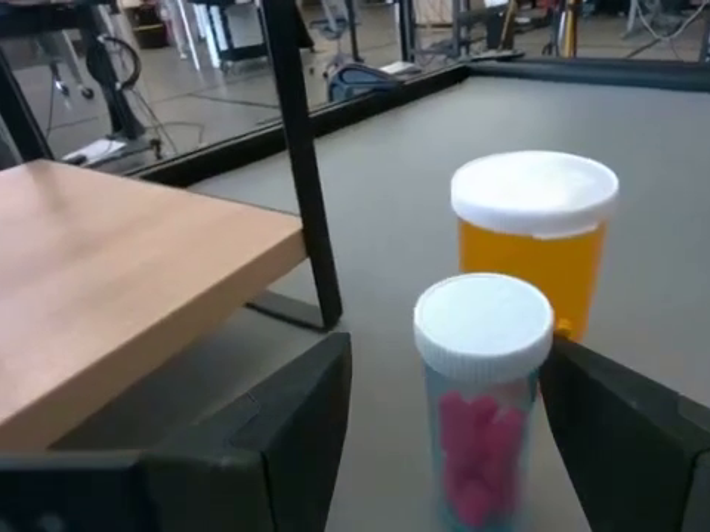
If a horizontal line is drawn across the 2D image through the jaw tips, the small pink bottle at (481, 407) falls below it.
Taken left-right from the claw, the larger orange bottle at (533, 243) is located 23 mm right.
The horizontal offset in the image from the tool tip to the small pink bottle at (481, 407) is 5 mm right.
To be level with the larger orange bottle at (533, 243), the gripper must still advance 20 mm.
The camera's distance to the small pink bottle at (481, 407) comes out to 90 mm.
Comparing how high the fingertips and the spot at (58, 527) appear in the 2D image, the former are higher.
